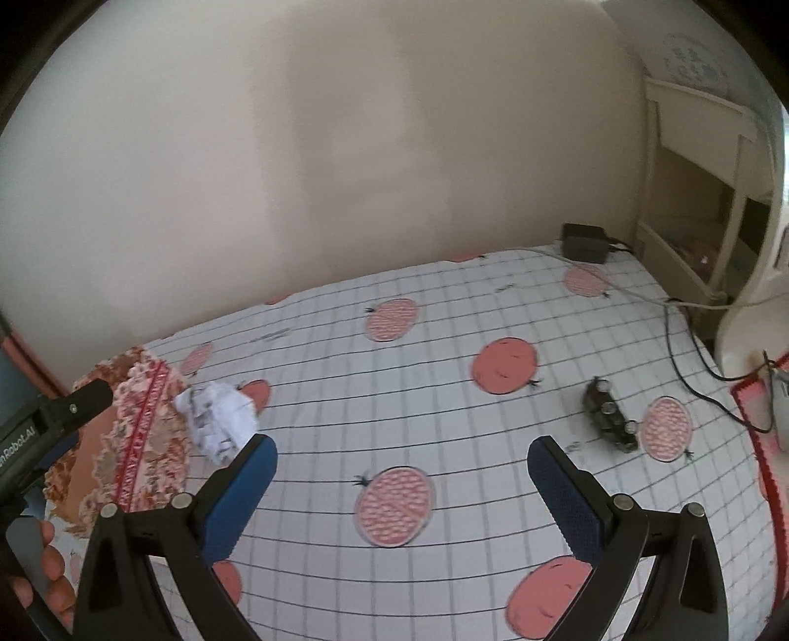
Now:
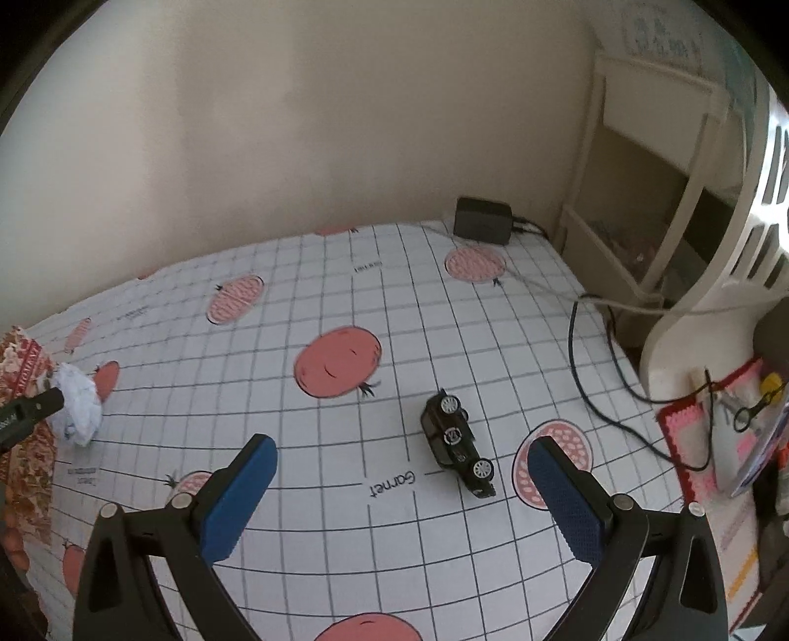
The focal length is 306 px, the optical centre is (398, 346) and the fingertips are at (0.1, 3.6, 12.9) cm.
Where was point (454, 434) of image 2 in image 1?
[610, 406]
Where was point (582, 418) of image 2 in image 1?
[681, 394]
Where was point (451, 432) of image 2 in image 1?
[607, 405]
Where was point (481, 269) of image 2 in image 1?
[592, 285]
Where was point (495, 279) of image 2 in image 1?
[603, 292]
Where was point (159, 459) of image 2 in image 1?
[344, 463]
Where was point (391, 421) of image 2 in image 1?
[556, 407]
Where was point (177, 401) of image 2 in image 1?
[356, 410]
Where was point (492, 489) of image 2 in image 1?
[637, 443]
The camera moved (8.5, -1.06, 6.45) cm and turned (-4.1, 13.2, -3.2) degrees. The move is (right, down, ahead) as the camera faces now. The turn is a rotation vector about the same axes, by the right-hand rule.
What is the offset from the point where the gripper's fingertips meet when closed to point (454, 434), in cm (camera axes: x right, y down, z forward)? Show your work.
Match in image 1: (610, 406)
Lens distortion: too large to triangulate
Depth ~ 17.2 cm
Right of the camera ~ 3.3 cm
Down from the camera ~ 5.1 cm
From the fingertips = (right, down, depth) - fingertips = (3.3, 5.1, 17.2) - (0.1, 3.6, 12.9) = (3.2, 1.5, 4.3) cm
Is that point where the fingertips would close? no
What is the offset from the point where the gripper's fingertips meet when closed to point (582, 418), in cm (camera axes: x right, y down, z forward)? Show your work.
Match in image 1: (681, 394)
Lens distortion: too large to triangulate
Depth ~ 20.6 cm
Right of the camera ~ 14.5 cm
Down from the camera ~ 5.7 cm
From the fingertips = (right, down, depth) - fingertips = (14.5, 5.7, 20.6) - (0.1, 3.6, 12.9) = (14.4, 2.1, 7.7) cm
Is that point where the fingertips would close? no
